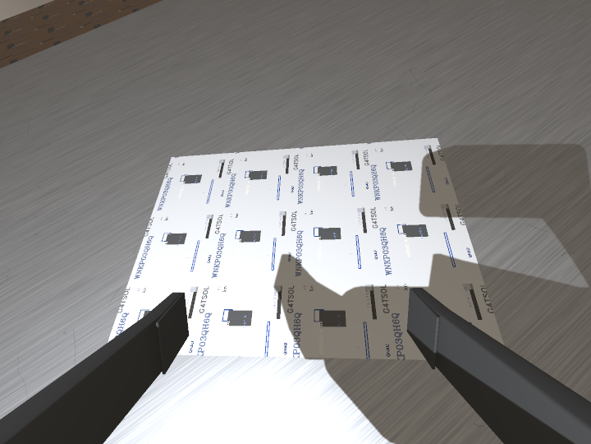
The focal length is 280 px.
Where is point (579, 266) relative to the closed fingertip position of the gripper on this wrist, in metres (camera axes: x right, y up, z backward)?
(0.212, 0.007, -0.085)

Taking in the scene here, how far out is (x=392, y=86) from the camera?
34.5 cm

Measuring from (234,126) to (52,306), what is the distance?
0.844ft

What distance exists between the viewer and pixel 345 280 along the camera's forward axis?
0.228 meters

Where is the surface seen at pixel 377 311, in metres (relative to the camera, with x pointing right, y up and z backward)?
(0.062, -0.068, -0.213)

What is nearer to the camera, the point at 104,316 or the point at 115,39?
the point at 104,316

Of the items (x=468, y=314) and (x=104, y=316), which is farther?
(x=104, y=316)

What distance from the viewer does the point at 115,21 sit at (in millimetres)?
553

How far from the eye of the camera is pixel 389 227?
9.76 inches

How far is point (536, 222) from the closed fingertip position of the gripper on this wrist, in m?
0.230

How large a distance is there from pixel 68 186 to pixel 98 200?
5.3cm

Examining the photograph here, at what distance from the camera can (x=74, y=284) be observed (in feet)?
0.850

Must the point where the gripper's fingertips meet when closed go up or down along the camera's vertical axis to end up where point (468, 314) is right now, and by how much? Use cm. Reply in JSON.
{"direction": "down", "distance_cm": 2.7}

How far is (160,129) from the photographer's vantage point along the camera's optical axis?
36.1 centimetres

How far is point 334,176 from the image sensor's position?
0.285 m

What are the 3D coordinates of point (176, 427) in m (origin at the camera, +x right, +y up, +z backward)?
(-0.081, -0.140, -0.191)

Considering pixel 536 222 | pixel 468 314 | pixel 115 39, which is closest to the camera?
pixel 468 314

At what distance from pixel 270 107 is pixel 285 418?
1.062 ft

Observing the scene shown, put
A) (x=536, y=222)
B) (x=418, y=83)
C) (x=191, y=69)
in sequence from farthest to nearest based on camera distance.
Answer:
(x=191, y=69) > (x=418, y=83) > (x=536, y=222)

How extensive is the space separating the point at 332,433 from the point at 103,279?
0.230 metres

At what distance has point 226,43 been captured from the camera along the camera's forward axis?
1.488ft

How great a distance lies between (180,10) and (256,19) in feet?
0.580

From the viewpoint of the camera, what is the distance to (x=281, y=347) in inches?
8.22

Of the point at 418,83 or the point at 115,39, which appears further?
the point at 115,39

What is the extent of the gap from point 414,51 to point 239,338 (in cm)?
41.0

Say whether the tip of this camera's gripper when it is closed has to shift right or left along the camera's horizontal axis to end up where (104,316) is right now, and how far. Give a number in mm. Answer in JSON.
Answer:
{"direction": "left", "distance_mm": 164}

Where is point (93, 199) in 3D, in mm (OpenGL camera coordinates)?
(-224, 25, -312)
